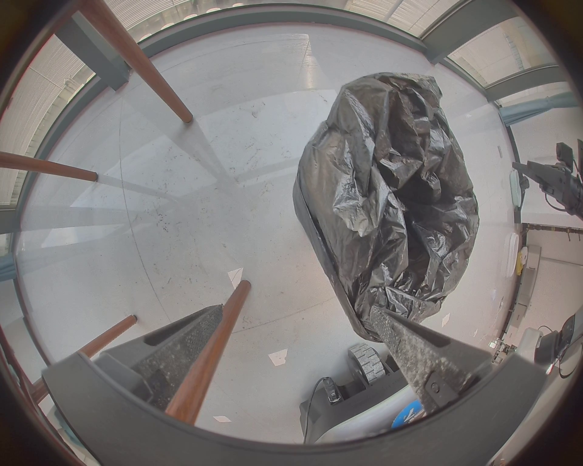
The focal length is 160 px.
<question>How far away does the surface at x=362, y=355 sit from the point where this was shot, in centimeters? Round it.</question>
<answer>35 cm</answer>
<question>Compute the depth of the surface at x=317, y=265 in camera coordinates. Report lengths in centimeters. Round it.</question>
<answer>43 cm</answer>
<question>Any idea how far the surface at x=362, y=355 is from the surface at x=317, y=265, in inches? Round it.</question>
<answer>12 in</answer>
